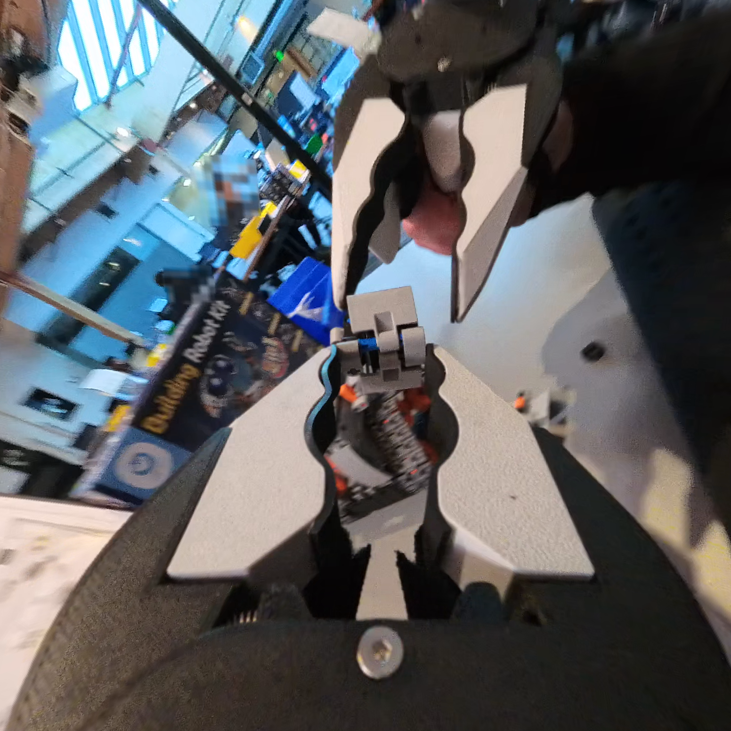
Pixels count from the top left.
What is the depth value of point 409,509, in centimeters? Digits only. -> 34.5
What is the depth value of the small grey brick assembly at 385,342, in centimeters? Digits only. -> 13.6
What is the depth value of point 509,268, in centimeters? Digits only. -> 43.3
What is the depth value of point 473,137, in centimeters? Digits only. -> 16.1
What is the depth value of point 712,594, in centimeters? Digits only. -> 16.7
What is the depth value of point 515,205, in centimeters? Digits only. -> 15.3
